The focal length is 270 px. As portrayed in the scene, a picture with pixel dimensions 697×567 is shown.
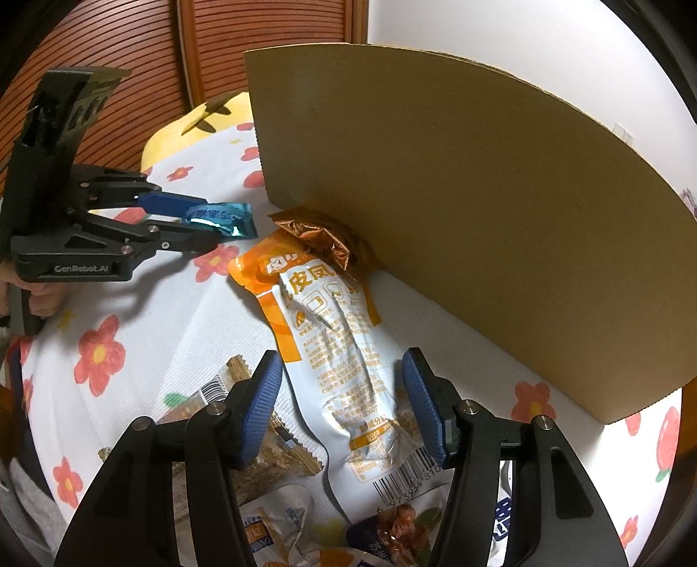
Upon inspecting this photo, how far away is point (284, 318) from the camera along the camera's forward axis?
0.13 meters

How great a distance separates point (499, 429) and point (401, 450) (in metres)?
0.05

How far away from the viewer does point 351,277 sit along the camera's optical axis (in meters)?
0.14

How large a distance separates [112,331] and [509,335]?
239mm

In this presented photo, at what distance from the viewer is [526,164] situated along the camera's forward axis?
64mm

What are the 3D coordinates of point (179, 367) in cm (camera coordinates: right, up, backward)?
(-8.6, -4.1, -11.9)

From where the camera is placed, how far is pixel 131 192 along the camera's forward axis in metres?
0.15

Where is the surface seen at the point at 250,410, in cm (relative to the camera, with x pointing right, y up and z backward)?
(-2.9, -3.9, -7.7)

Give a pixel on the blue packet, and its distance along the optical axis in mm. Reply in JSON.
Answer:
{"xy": [223, 220], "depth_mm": 169}

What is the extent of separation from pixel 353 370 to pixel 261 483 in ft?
0.22

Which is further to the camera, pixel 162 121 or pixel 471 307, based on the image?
pixel 162 121

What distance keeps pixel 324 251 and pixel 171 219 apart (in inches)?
5.83

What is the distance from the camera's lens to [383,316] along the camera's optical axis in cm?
14.2

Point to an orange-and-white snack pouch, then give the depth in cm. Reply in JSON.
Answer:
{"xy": [335, 340], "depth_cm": 12.8}

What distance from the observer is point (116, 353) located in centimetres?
11.9

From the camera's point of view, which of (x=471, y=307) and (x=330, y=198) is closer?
(x=471, y=307)

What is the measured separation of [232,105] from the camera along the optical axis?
1.647 feet

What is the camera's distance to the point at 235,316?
0.14 m

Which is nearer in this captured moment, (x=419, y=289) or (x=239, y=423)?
(x=239, y=423)

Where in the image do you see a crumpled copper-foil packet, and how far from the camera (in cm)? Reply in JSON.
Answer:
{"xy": [324, 237], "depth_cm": 14.5}
